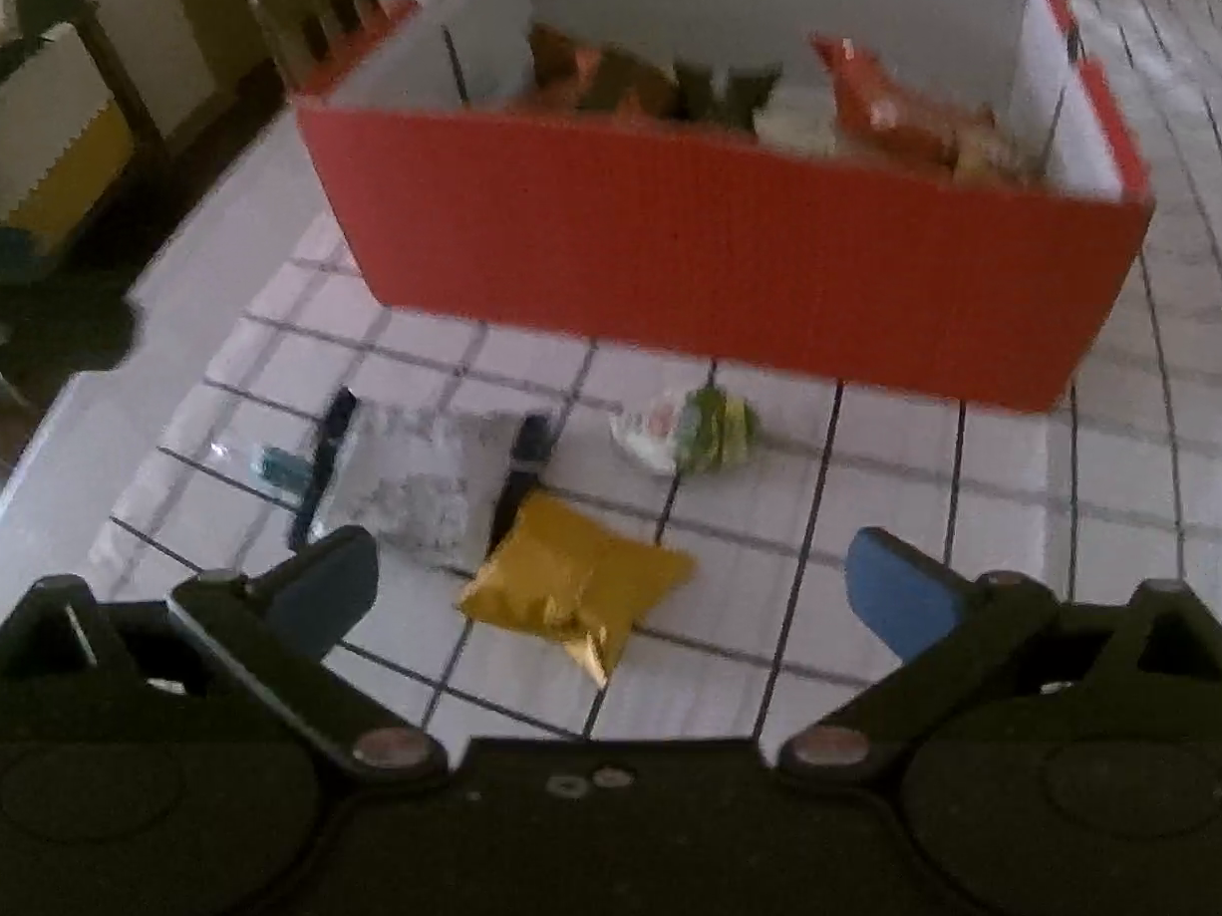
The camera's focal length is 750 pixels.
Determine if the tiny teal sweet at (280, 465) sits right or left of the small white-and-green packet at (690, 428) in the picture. Left
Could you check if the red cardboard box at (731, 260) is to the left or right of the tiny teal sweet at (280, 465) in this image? Right
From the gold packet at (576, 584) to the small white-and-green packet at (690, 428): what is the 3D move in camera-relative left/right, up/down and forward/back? 3.5 centimetres to the right, then 4.2 centimetres up, then 3.7 centimetres forward
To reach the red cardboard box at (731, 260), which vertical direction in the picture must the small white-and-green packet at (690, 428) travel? Up
